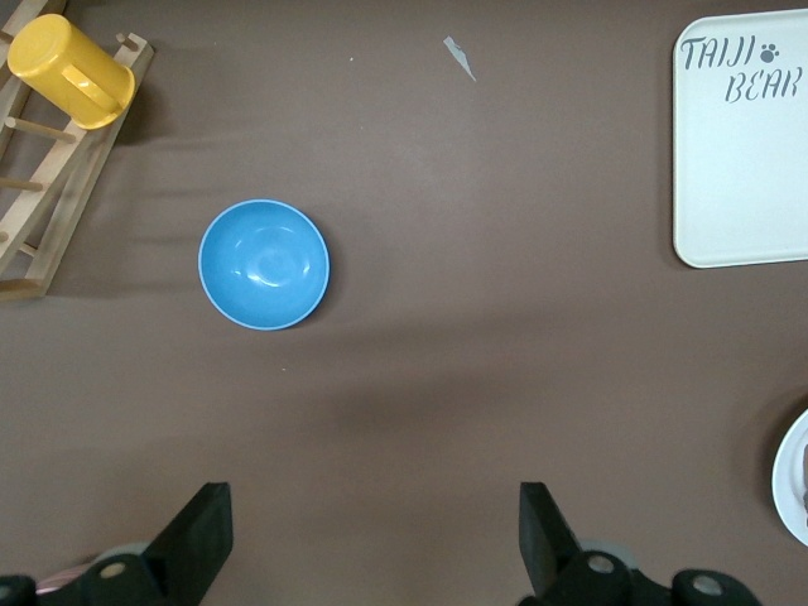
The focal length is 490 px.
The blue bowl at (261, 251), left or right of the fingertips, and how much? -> The arm's lateral step to align the jaws with the blue bowl at (261, 251) is 15.1 centimetres left.
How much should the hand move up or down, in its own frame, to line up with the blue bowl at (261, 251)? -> According to the wrist camera, the blue bowl at (261, 251) sits relative to the claw's center line at 9.1 centimetres up.
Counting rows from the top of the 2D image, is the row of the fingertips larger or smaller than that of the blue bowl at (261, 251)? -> The row number is larger for the fingertips.
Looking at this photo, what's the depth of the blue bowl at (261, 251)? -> Seen from the camera, the blue bowl at (261, 251) lies at a depth of 53.7 centimetres.
